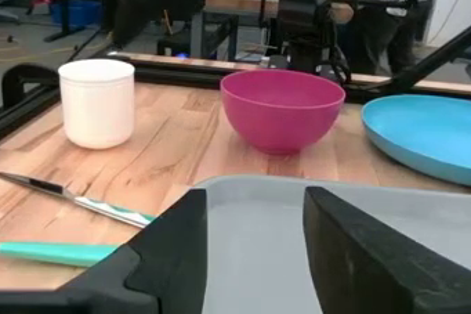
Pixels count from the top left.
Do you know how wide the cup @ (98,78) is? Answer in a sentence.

To grasp the cup @ (98,78), the gripper must open about 78 millimetres.

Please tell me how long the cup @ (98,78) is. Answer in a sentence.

The physical length of the cup @ (98,78) comes to roughly 112 millimetres.

